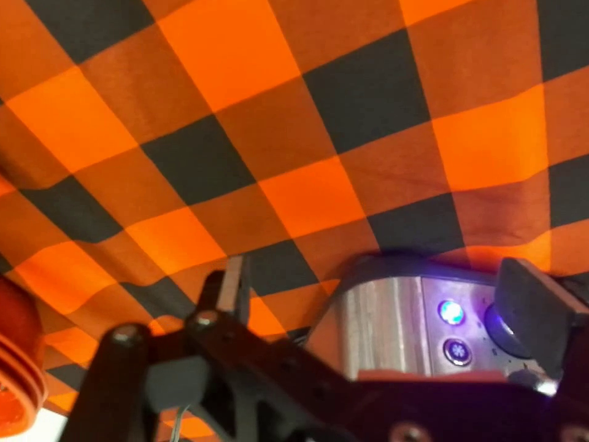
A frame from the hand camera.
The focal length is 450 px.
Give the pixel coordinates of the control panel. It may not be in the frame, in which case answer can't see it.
column 475, row 297
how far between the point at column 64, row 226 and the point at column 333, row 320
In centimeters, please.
14.6 centimeters
